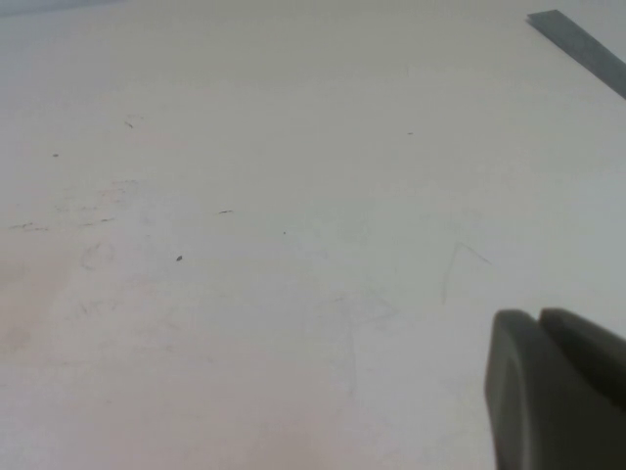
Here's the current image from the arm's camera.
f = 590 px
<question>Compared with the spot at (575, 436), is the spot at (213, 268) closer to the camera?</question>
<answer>no</answer>
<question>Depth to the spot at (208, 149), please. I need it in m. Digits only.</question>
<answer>0.462</answer>
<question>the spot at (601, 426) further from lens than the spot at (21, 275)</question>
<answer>no</answer>
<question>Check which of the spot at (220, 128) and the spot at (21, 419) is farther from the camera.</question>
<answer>spot at (220, 128)</answer>
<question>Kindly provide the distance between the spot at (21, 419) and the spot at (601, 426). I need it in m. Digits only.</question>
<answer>0.282</answer>
